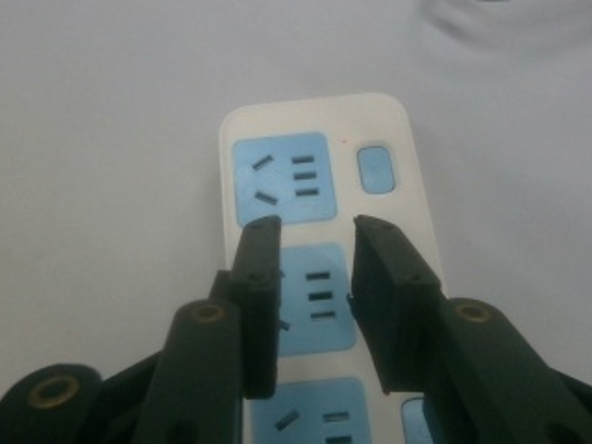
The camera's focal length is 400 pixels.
### Need the farther of the spot at pixel (123, 182) and the small blue switch located at (374, 169) from the camera.
The spot at pixel (123, 182), I'd say.

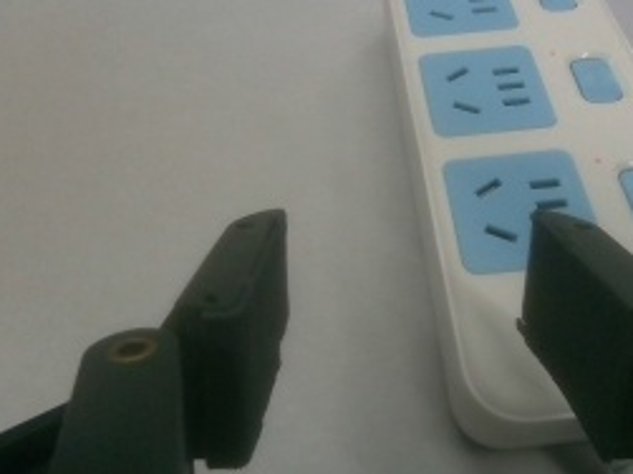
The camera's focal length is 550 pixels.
### Need the farther of the strip located at (495, 102) and the spot at pixel (39, 8) from the camera.
The spot at pixel (39, 8), I'd say.

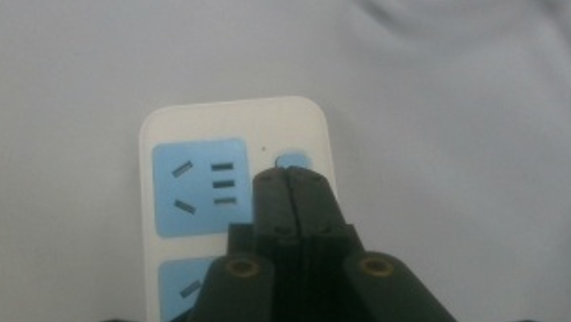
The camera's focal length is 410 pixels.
### Need the farther of the strip located at (227, 130) and the spot at pixel (70, 66) from the camera.
The spot at pixel (70, 66), I'd say.

